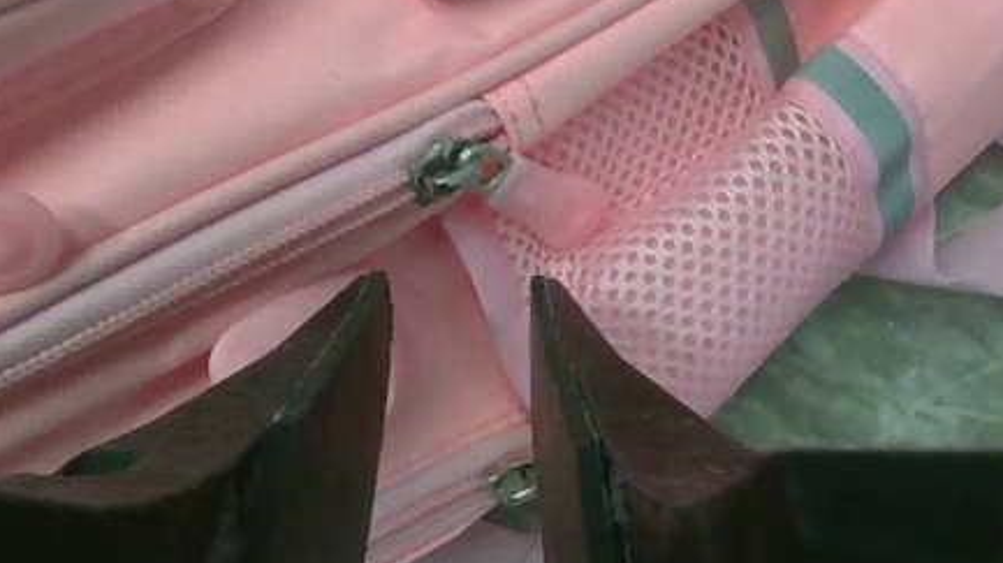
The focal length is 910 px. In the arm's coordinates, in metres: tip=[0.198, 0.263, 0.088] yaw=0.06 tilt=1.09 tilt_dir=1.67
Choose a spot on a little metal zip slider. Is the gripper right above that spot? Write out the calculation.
Little metal zip slider: at (559, 205)
Where the gripper would land: (469, 309)
Gap right in the image ≈ 0.017 m
Gap up in the image ≈ 0.018 m
Image right, in the arm's axes = (cos(yaw), sin(yaw)) = (cos(0.06), sin(0.06)) = (0.998, 0.060)
Image up, in the arm's axes = (-sin(yaw), cos(yaw)) = (-0.060, 0.998)
Move = gap right · image right + gap up · image up = 0.017 · (0.998, 0.060) + 0.018 · (-0.060, 0.998) = (0.016, 0.019) m
Target = tip + move = (0.198, 0.263) + (0.016, 0.019) = (0.214, 0.282) m
Length of the move = √(0.016² + 0.019²) = 0.025 m
Lined up (within 0.02 m)? 0.025 ≥ 0.02, so no
